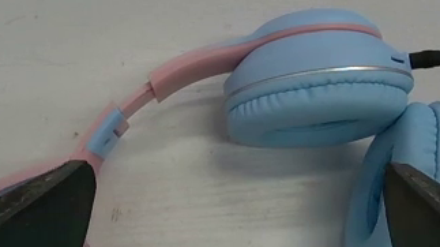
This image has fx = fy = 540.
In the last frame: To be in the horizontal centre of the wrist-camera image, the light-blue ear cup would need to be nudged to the left.
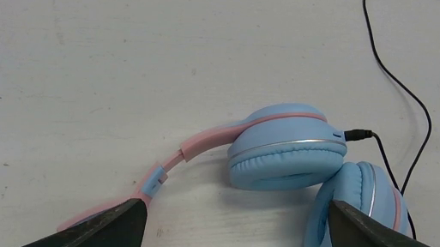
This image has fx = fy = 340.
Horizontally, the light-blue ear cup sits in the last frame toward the right.
